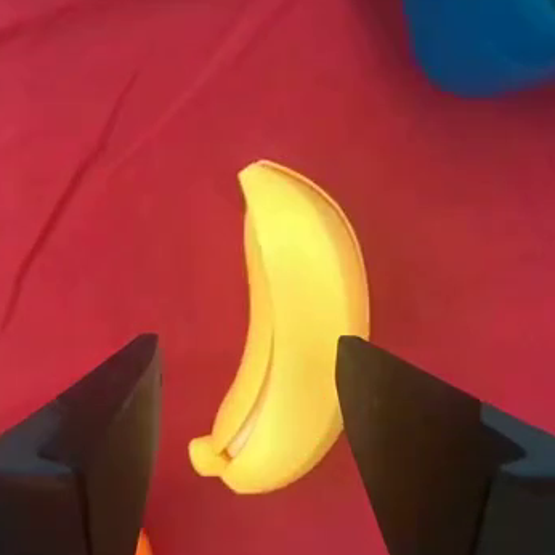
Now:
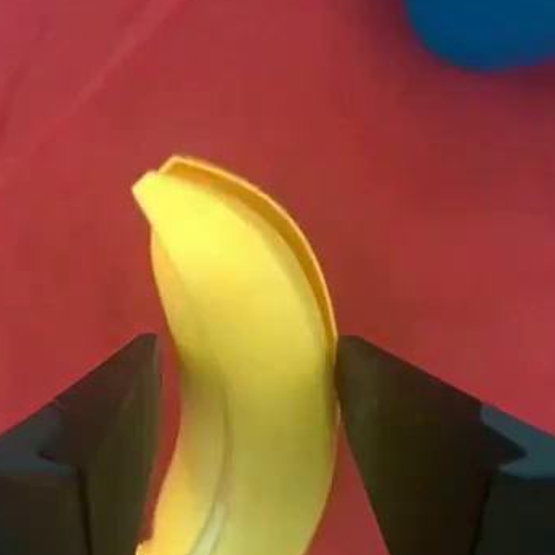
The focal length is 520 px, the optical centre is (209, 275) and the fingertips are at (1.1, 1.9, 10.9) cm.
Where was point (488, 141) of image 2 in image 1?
[482, 159]
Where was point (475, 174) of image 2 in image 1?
[472, 184]
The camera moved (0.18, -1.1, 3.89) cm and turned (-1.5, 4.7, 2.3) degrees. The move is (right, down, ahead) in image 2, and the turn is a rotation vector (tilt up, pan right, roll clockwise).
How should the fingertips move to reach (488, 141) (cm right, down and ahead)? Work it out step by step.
Same point in image 1: (482, 159)
Lens distortion: small
Without the rotation = (482, 159) rotated by (1.5, -4.7, -2.3) degrees = (426, 140)
Shift in x = 426 - 488 = -62 px
Pixels from centre = 426 - 209 = 217 px
Depth = (focal length * move right - pixels from centre * move ahead) / shift = (520 * 0.18 - 217 * 3.89) / (-62) = (93.6 - 844.13) / (-62) = -750.53 / (-62) = 12.1 cm
Right of the camera = (x - centre x) * depth / focal length = (488 - 209) * 12.1 / 520 = 6.5 cm
Down from the camera = (y - centre y) * depth / focal length = (141 - 275) * 12.1 / 520 = -3.1 cm
Offset = (right, down, depth) - fingertips = (6.5, -3.1, 12.1) - (1.1, 1.9, 10.9) = (5.4, -5.0, 1.2) cm
Would closing now pinch that exact spot? no
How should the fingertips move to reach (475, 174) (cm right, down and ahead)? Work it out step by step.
Same point in image 1: (472, 184)
Lens distortion: small
Without the rotation = (472, 184) rotated by (1.5, -4.7, -2.3) degrees = (418, 164)
Shift in x = 418 - 475 = -57 px
Pixels from centre = 418 - 209 = 209 px
Depth = (focal length * move right - pixels from centre * move ahead) / shift = (520 * 0.18 - 209 * 3.89) / (-57) = (93.6 - 813.01) / (-57) = -719.41 / (-57) = 12.6 cm
Right of the camera = (x - centre x) * depth / focal length = (475 - 209) * 12.6 / 520 = 6.4 cm
Down from the camera = (y - centre y) * depth / focal length = (174 - 275) * 12.6 / 520 = -2.4 cm
Offset = (right, down, depth) - fingertips = (6.4, -2.4, 12.6) - (1.1, 1.9, 10.9) = (5.3, -4.3, 1.7) cm
Would closing now pinch that exact spot? no
